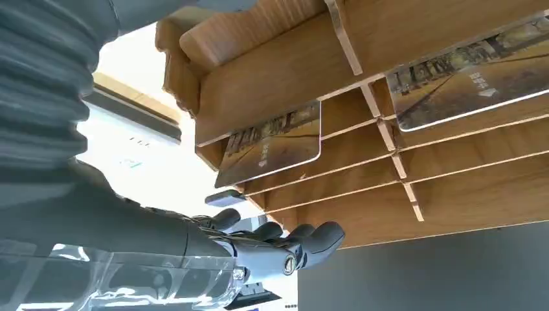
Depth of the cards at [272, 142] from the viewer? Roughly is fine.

About 13 centimetres.

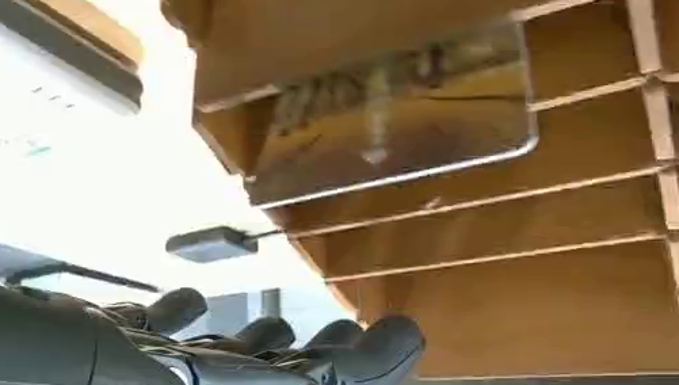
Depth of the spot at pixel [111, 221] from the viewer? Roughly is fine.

About 48 centimetres.

